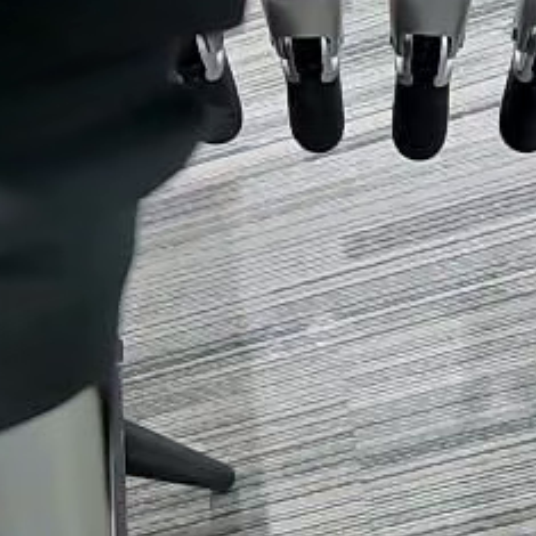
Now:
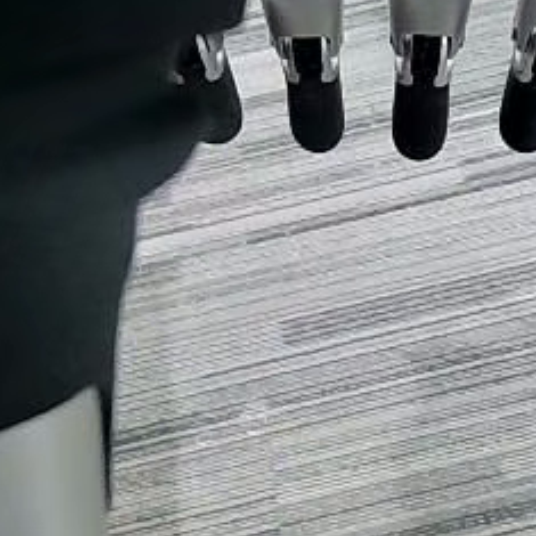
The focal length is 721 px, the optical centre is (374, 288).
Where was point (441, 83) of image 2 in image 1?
on the gripper
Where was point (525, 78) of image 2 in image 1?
on the gripper
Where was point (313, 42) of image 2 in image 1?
on the gripper
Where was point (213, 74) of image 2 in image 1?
on the gripper
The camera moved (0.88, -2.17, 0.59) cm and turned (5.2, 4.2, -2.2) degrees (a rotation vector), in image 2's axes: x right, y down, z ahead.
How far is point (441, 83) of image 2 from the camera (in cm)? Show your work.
Match in image 1: it moves with the camera, so can't triangulate
Depth by eye ≈ 17.7 cm
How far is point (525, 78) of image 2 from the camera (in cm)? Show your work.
Match in image 1: it moves with the camera, so can't triangulate
Depth by eye ≈ 16.0 cm
